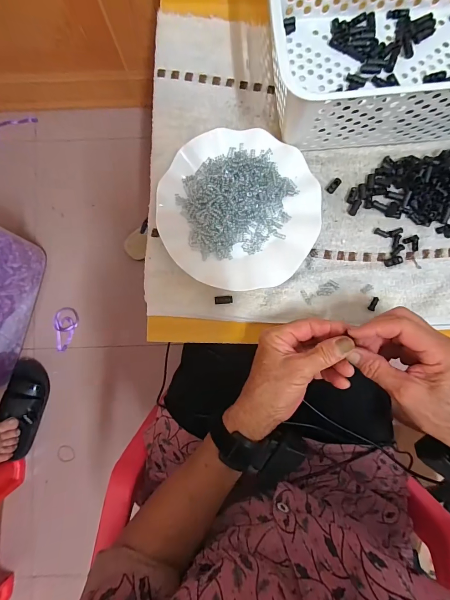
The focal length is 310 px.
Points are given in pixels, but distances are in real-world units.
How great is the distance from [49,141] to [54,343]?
0.573 m

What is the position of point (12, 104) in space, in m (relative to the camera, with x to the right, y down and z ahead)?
(-0.580, -0.534, 0.851)

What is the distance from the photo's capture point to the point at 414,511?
1.361 ft

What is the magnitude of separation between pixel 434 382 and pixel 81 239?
0.863m

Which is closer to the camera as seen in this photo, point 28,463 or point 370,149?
point 370,149

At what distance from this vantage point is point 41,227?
863 millimetres

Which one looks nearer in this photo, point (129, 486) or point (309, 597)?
point (309, 597)

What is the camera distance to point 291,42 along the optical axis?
0.386m

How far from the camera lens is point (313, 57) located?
0.387 metres

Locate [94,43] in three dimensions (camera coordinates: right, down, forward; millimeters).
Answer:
(-292, -575, 700)

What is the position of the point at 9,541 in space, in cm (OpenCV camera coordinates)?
(-57.3, 64.3, 83.1)

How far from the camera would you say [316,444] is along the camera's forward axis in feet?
1.350

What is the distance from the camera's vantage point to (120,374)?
2.823 feet

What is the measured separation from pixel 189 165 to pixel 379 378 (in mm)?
304

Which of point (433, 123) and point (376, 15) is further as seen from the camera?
point (376, 15)

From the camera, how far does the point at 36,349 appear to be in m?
0.843

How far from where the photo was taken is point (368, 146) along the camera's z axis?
36.7cm

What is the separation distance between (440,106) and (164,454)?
496mm

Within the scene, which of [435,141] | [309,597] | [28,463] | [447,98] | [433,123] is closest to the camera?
[309,597]

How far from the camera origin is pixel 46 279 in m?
0.863

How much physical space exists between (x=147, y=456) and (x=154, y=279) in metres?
0.247

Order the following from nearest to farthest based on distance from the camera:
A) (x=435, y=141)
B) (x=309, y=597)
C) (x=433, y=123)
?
1. (x=309, y=597)
2. (x=433, y=123)
3. (x=435, y=141)

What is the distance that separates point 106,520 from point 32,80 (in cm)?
98.8
